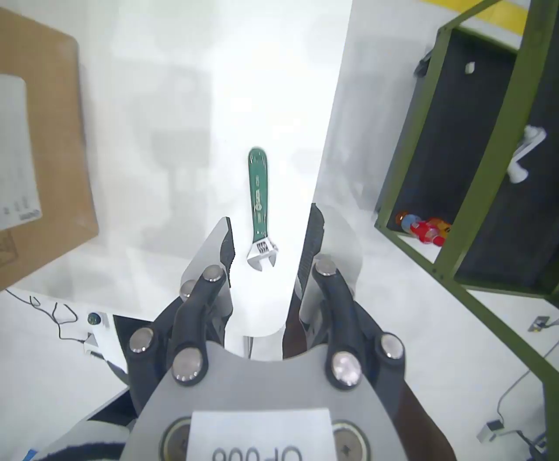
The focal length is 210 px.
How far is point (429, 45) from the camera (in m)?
0.69
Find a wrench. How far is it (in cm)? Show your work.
Location: (259, 205)
Endpoints: (261, 271), (263, 150)
Span in pixels = √((263 − 261)² + (271 − 150)²) = 121 px
Actual span ≈ 15.6 cm
Depth = focal length × actual span ÷ span in pixels = 210 × 15.6 ÷ 121 = 27.1 cm
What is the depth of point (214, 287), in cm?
8.1
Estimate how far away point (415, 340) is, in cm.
113.2
